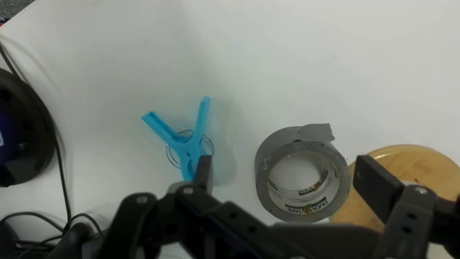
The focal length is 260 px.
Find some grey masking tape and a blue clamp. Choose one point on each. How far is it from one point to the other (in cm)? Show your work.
Grey masking tape: pixel (307, 204), depth ~ 31.4 cm
Blue clamp: pixel (185, 145), depth ~ 31.1 cm
Difference across the image ~ 16.1 cm
Depth difference = 31.4 - 31.1 = 0.3 cm
Distance = sqrt(difference across the image**2 + depth difference**2) = sqrt(16.1**2 + 0.3**2) = 16.1 cm
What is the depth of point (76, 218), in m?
0.376
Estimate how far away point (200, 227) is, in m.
0.098
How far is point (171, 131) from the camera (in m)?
0.322
